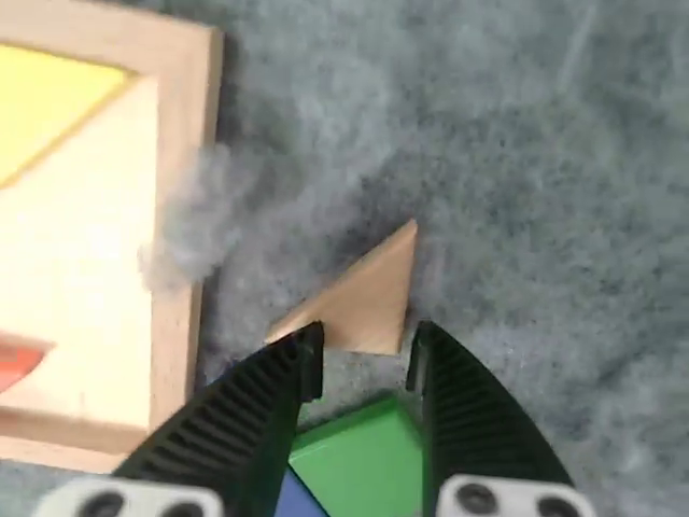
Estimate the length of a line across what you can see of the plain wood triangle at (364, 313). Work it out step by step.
Actual size ~ 2.4 cm
Edges: (338, 279), (396, 355)
Size in the image = sqrt((396 - 338)**2 + (355 - 279)**2) = 96 px
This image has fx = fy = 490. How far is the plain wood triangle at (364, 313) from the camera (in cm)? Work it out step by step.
Depth = focal length * actual size / size in the image = 490 * 2.4 / 96 = 12.2 cm
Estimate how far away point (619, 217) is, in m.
0.11
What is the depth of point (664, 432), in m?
0.14
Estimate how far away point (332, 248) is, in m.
0.12
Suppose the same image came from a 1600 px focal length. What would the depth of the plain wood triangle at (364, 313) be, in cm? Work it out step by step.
Depth = focal length * actual size / size in the image = 1600 * 2.4 / 96 = 40.0 cm
